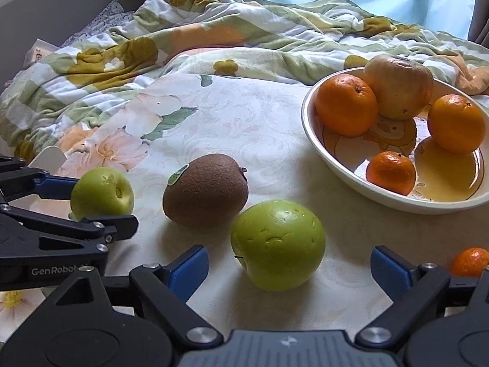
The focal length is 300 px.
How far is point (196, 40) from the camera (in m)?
0.795
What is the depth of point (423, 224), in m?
0.203
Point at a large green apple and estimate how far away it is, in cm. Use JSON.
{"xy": [278, 239], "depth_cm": 15.0}
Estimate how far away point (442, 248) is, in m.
0.188
